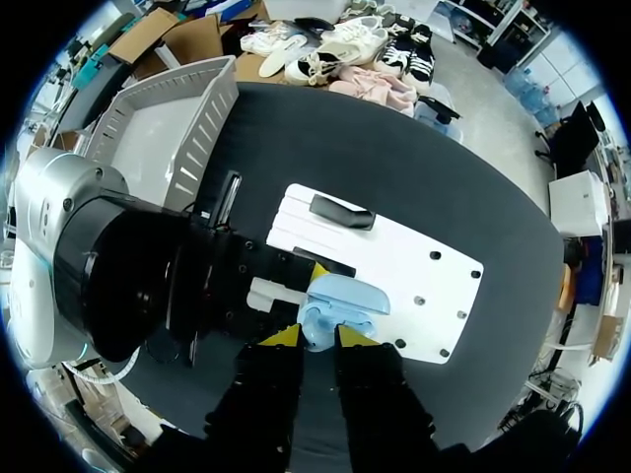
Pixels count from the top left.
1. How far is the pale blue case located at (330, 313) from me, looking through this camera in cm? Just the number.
11.0
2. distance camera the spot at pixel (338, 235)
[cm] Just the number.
23.9
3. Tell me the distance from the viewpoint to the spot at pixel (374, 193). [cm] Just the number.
24.9
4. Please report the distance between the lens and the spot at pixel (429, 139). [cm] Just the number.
25.2
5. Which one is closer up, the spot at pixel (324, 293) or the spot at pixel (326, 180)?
spot at pixel (324, 293)
